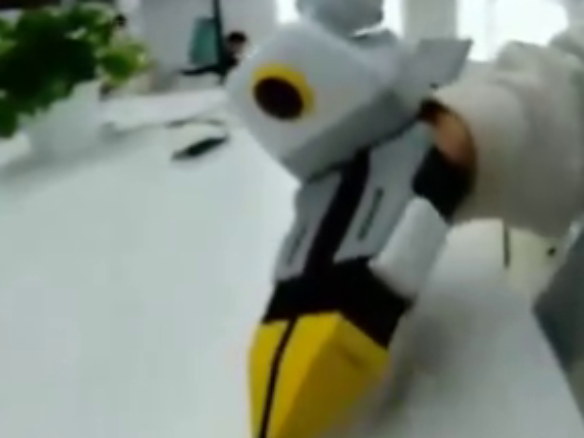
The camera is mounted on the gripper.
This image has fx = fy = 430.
[request] So how far is pixel (142, 330) from pixel (326, 23)? I need it in centimeters. Use a full sentence.
[reply] From pixel (142, 330) to pixel (326, 23) it is 18.0 centimetres.
[request] Which one is farther, camera-wise: pixel (326, 23) or pixel (167, 23)? Use a full sentence.
[reply] Of the two, pixel (326, 23) and pixel (167, 23), the farther is pixel (167, 23).
[request] how far is it pixel (568, 226) to pixel (13, 308)
I need it in centimeters. Use a full sentence.
[reply] The 3D distance between pixel (568, 226) and pixel (13, 308) comes to 36.2 centimetres.
[request] I want to know how far pixel (48, 50) is from the camera. I need it in centimeters. Use a full sentence.
[reply] From the viewpoint of this photo, pixel (48, 50) is 58.3 centimetres away.
